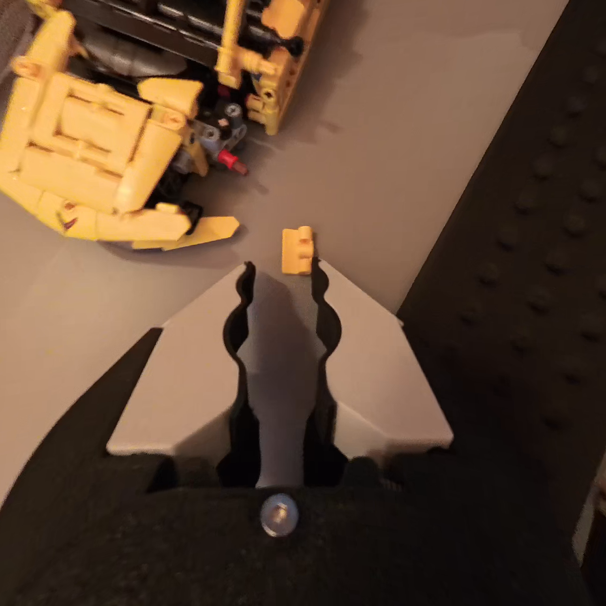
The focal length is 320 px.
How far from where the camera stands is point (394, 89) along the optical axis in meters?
0.186

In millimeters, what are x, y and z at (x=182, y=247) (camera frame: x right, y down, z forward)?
(-62, -29, 159)

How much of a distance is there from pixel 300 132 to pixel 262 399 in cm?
14.5

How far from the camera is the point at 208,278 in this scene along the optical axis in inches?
6.24

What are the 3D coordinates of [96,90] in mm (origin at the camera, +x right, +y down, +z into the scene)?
(-83, -85, 120)

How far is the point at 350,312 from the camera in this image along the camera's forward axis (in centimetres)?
10.1

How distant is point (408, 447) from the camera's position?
0.215 feet

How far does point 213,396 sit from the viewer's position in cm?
7.3

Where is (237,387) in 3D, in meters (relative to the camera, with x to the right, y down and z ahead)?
(-0.016, 0.020, 0.075)

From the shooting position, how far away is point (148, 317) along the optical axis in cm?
15.2

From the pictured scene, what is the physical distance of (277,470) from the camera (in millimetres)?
150

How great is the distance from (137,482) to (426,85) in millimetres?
233

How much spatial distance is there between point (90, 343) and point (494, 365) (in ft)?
0.609

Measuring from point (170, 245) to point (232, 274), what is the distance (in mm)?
47

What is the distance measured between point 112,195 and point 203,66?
0.068 m

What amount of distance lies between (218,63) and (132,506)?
0.497ft

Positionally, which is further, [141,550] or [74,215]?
[74,215]

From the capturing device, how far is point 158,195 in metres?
0.140

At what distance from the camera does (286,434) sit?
15.3 cm
